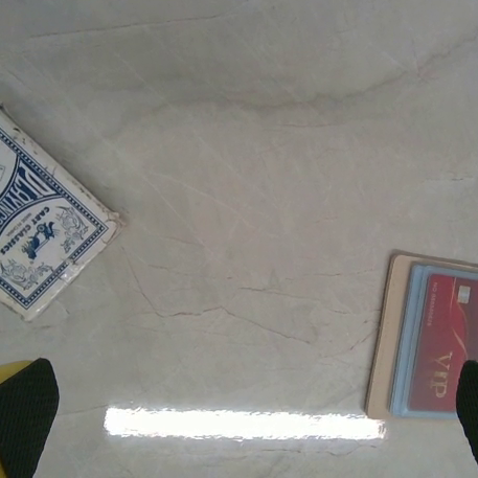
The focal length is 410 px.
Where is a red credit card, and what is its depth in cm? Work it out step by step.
Pixel: (460, 305)
Endpoints: (443, 410), (465, 278)
Span in the image = sqrt((465 - 443)^2 + (410 - 278)^2) = 134 px
Physical span: about 8.5 cm
Depth = focal length * physical span / span in the image = 410 * 8.5 / 134 = 26.0 cm
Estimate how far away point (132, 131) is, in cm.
22.2
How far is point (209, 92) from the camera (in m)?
0.230
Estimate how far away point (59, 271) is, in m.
0.199
